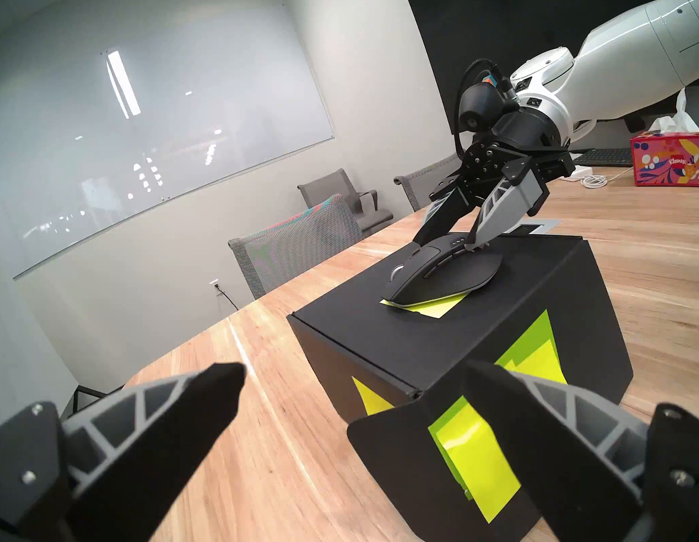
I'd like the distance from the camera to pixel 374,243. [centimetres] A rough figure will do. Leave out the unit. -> 106
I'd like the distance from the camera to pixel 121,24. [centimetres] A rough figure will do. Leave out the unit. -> 200
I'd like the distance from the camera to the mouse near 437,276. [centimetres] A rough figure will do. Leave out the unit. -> 29
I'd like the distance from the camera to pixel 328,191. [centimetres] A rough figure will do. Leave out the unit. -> 277
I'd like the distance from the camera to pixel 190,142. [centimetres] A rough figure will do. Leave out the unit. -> 235
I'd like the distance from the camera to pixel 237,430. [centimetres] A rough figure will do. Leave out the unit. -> 45
